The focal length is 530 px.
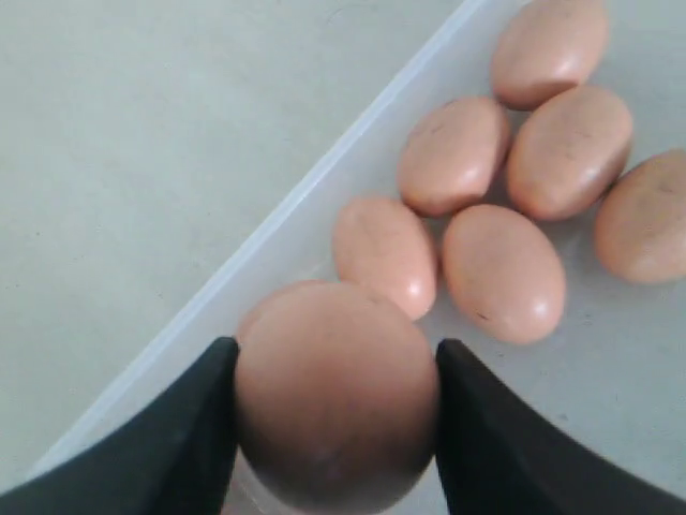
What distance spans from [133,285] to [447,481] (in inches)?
8.43

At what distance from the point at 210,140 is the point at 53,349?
5.37 inches

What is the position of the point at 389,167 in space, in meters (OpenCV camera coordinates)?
(0.024, -0.034, 0.263)

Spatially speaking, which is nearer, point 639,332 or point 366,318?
point 366,318

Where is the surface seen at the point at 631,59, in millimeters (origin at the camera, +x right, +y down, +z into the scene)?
(136, -82, 249)

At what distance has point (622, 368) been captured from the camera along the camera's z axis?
215 mm

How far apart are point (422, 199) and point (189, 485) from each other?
0.154 metres

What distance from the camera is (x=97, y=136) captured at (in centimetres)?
30.9

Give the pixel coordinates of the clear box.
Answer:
(322, 193)

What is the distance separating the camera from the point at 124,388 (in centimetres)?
26.0

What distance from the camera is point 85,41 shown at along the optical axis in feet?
1.089

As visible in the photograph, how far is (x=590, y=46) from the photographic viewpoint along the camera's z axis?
21.5cm

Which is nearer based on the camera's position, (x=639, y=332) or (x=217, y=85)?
(x=639, y=332)

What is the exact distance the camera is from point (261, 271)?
262 mm

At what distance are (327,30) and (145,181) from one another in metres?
0.131

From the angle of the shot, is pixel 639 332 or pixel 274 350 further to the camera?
pixel 639 332

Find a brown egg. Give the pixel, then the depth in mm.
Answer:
(334, 393), 90 mm

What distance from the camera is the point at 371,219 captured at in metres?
0.211

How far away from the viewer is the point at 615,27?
255 mm
